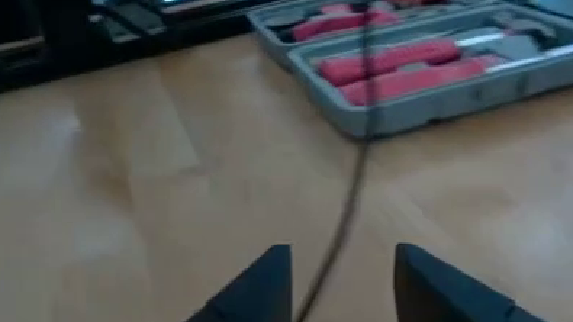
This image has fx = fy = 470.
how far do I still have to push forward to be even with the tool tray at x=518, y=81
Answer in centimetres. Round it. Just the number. 20
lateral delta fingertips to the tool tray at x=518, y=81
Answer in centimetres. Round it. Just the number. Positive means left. -13
